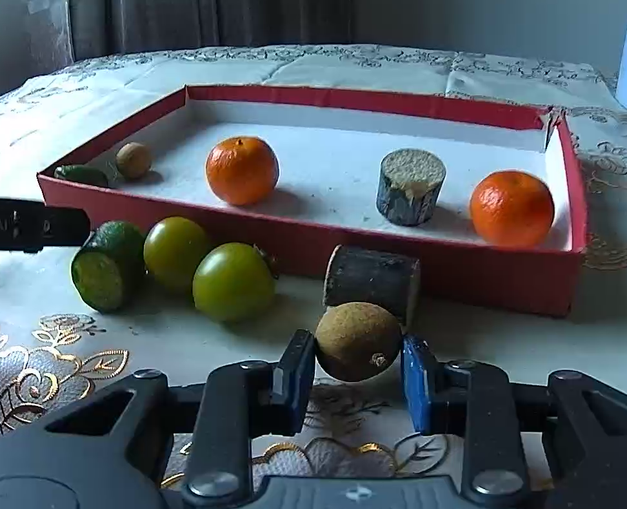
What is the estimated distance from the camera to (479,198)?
0.233m

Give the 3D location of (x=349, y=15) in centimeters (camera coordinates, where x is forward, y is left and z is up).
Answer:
(132.8, -10.0, 71.9)

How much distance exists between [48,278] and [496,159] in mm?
300

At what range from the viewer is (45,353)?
181mm

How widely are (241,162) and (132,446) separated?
0.217 m

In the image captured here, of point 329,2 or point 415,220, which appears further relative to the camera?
point 329,2

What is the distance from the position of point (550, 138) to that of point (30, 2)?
1.018 metres

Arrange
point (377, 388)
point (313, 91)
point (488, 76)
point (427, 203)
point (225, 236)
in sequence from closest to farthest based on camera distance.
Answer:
1. point (377, 388)
2. point (225, 236)
3. point (427, 203)
4. point (313, 91)
5. point (488, 76)

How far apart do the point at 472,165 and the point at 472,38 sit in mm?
1014

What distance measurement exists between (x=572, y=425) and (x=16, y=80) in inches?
44.91

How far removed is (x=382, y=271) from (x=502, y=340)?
0.059m

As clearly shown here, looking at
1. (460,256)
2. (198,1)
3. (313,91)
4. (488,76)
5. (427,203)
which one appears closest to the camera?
(460,256)

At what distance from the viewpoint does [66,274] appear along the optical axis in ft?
0.793

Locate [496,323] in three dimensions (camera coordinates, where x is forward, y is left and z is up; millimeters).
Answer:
(195, -77, -30)

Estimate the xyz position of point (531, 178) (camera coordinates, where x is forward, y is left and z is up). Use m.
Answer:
(0.228, -0.111, 0.039)

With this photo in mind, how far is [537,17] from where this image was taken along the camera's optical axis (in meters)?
1.000

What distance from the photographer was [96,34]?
2.733ft

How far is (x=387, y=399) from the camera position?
0.159 meters

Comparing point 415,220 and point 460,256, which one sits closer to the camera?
point 460,256

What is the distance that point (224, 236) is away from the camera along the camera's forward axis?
0.227 metres

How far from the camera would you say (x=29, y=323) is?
7.93 inches

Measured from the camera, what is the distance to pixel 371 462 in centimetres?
13.7
